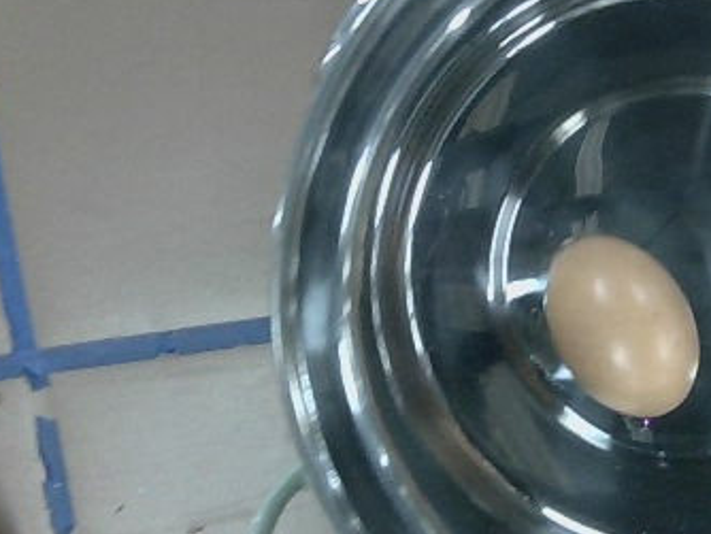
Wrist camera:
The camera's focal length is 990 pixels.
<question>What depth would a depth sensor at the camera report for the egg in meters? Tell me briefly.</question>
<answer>Its depth is about 0.314 m.</answer>
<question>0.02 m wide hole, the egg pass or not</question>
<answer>no</answer>
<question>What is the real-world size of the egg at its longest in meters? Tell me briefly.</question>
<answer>0.063 m.</answer>
